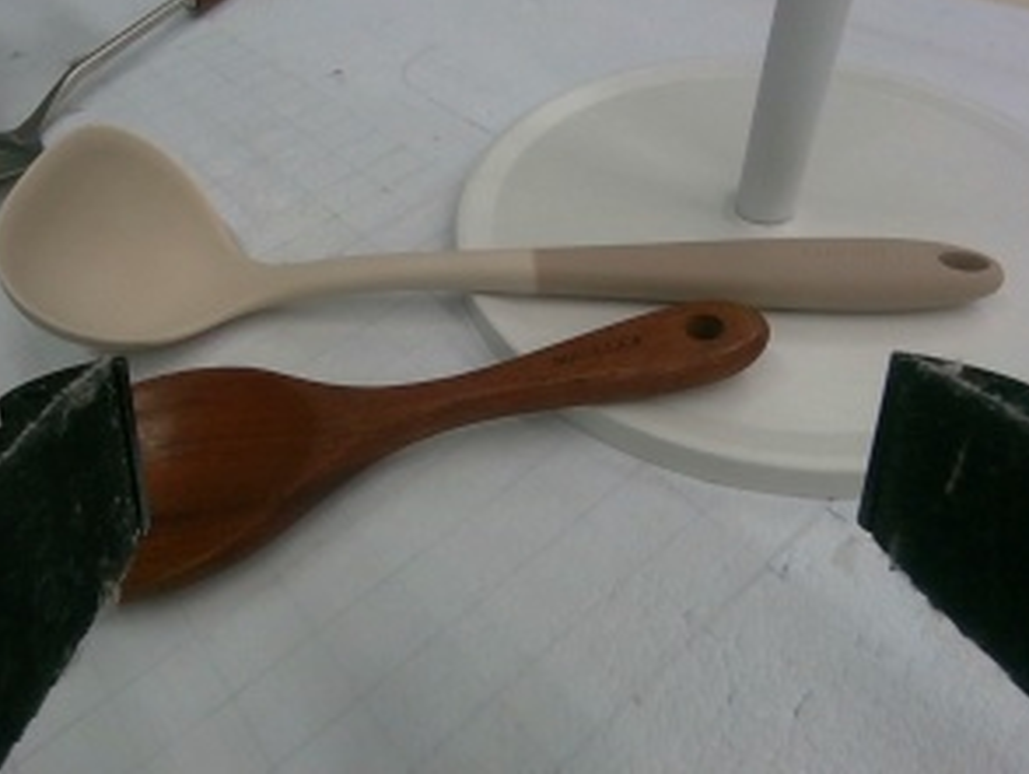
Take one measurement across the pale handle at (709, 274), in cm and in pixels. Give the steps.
True span ~ 21.6 cm
Edges: (271, 274), (1002, 274)
Span in pixels = 1002 - 271 = 731 px
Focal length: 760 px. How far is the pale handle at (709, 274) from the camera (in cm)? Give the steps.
Distance from the camera = focal length * true span / span in pixels = 760 * 21.6 / 731 = 22.5 cm
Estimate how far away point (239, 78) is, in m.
0.388
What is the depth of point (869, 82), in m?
0.297
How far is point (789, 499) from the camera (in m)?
0.196
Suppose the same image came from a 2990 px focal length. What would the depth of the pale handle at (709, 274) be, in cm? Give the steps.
Distance from the camera = focal length * true span / span in pixels = 2990 * 21.6 / 731 = 88.4 cm
